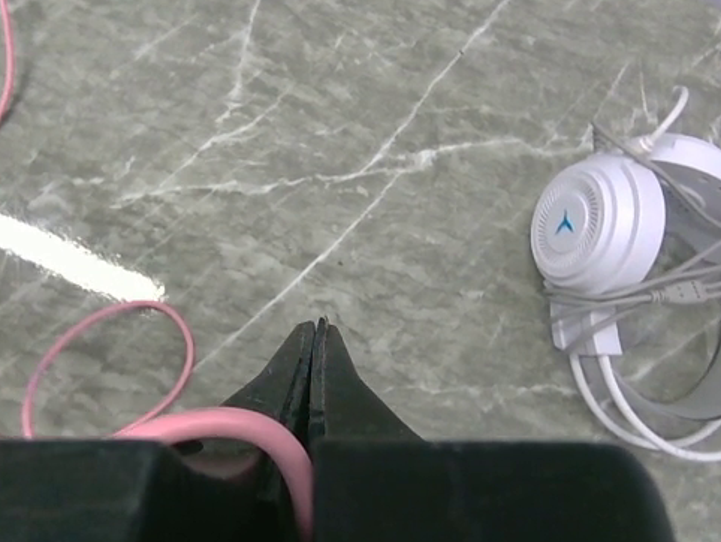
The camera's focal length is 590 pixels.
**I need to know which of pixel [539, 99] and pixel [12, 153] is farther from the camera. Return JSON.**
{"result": "pixel [539, 99]"}

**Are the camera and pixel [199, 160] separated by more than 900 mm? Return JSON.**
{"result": false}

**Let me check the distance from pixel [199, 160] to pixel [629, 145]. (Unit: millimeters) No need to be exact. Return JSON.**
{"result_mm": 273}

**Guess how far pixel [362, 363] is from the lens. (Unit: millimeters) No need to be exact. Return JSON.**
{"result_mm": 385}

